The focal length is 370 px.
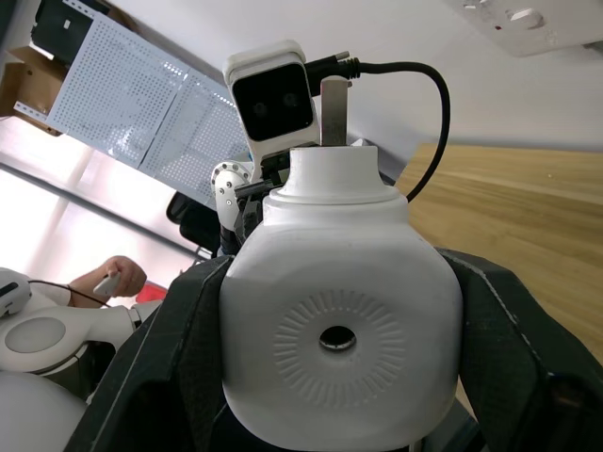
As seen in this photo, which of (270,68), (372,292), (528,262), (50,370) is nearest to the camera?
(372,292)

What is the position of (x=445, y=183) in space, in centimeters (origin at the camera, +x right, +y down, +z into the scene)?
(23.1, -7.2, 59.5)

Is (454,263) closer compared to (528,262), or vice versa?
(454,263)

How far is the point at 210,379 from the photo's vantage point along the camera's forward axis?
0.075 meters

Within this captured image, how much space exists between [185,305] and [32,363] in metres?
0.307

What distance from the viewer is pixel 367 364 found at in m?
0.082

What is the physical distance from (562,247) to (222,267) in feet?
1.271

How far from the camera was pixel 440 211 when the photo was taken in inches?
22.36

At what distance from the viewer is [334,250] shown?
0.254 ft

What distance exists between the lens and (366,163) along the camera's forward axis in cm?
8.4

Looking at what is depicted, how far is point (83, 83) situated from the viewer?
50.33 inches

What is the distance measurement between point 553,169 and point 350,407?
0.447 m

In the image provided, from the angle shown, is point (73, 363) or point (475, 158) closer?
point (73, 363)

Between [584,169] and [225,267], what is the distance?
435 millimetres

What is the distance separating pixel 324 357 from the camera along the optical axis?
0.083m

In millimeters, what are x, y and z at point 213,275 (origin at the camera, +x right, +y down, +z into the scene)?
(-20, 11, 84)

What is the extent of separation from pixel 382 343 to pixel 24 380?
31.2cm

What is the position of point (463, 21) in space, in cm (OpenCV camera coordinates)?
(14.0, -18.1, 31.7)

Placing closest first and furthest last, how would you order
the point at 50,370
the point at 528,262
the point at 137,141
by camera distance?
the point at 50,370
the point at 528,262
the point at 137,141

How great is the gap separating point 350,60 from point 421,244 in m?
0.178

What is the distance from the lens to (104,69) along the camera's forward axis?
50.10 inches

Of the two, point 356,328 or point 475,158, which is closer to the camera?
point 356,328

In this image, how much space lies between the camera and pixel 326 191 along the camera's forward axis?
0.275 ft
